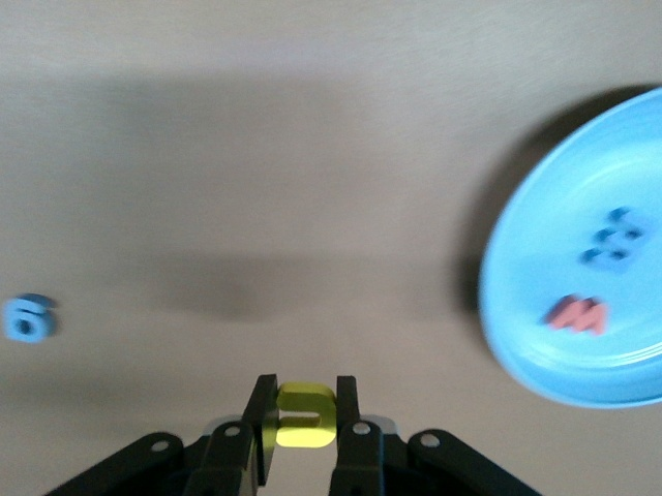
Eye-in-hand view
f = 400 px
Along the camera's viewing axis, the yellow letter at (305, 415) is 151 mm out.
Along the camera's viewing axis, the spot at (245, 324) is 263 mm out.
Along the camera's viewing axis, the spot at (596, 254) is 234 mm out.
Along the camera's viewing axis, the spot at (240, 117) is 214 mm out.
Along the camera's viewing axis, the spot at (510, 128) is 216 mm out.
